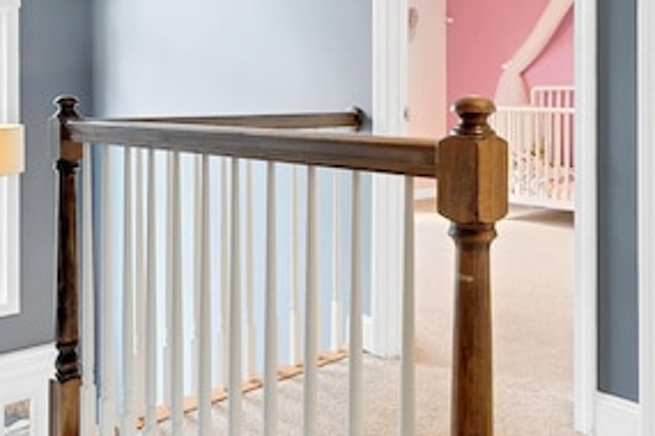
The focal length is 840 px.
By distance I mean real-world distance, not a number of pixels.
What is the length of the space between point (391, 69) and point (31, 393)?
10.2ft

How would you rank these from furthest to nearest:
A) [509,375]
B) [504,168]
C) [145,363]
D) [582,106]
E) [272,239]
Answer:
[509,375], [582,106], [145,363], [272,239], [504,168]

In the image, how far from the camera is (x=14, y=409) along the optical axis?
4933 mm

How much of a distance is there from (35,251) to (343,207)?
247cm

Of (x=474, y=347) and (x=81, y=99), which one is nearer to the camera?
(x=474, y=347)

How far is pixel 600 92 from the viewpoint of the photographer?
96.0 inches

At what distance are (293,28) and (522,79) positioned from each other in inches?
177

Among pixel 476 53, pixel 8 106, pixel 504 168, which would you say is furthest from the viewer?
pixel 476 53

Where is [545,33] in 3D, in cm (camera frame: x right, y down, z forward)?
(190, -161, 736)

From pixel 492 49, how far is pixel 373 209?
514cm

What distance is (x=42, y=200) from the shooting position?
4.96 m

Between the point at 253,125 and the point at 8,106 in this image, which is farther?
the point at 8,106

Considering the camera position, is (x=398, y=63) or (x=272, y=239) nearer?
(x=272, y=239)

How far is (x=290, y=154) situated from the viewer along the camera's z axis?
1508 millimetres

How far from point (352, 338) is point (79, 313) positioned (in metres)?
1.16

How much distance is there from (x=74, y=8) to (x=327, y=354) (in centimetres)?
302

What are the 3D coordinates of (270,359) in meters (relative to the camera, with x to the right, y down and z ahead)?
(-0.11, 0.28, 1.66)

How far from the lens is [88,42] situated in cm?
515

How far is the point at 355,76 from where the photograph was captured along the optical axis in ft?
10.8

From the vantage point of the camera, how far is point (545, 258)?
516cm

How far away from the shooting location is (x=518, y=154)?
6.91 m

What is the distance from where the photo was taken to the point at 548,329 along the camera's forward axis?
3.60 meters

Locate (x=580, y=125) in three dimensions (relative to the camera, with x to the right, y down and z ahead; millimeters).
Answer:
(746, -276, 2498)
